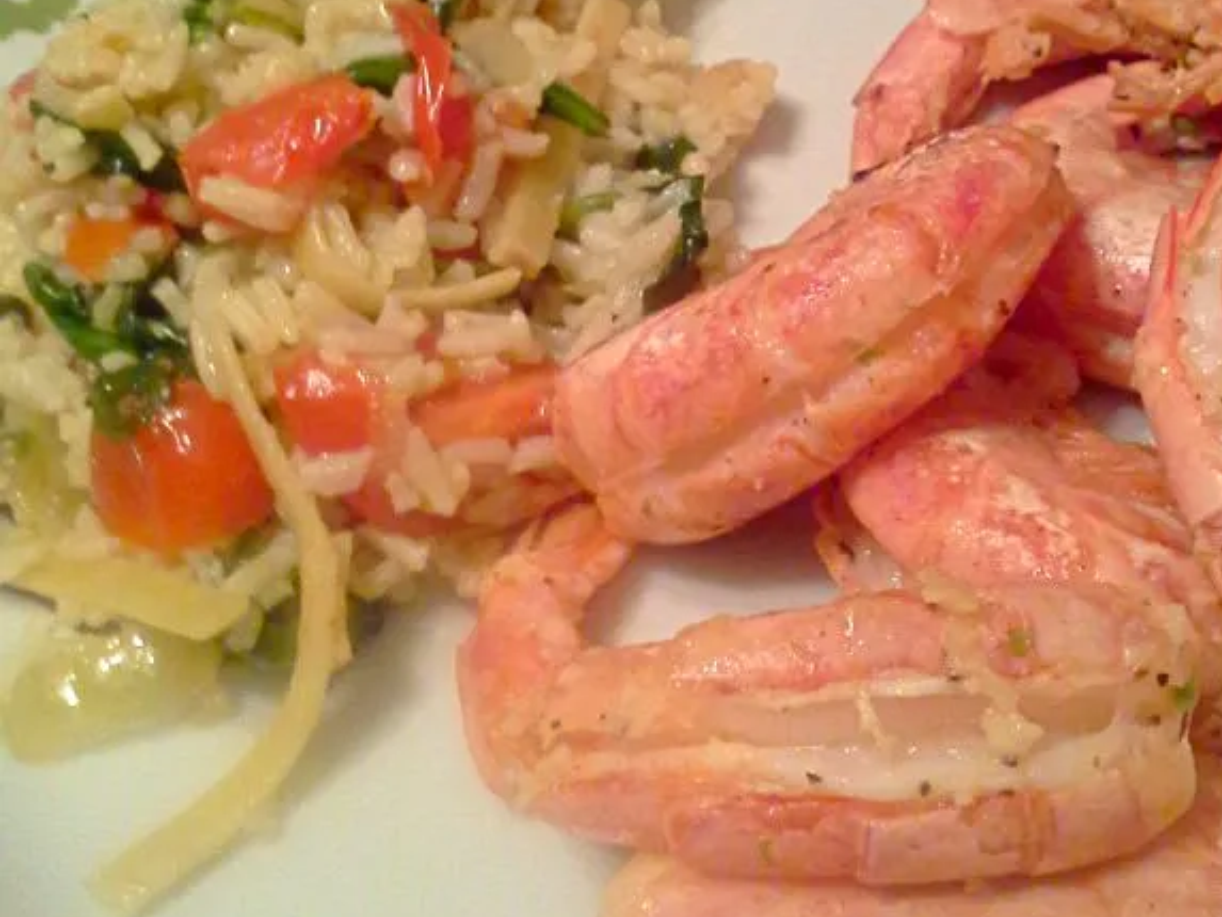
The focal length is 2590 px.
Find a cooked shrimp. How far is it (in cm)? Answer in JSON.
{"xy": [830, 721], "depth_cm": 29.3}
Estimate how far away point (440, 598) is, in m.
0.361
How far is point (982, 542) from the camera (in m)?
0.318
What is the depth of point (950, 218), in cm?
32.4
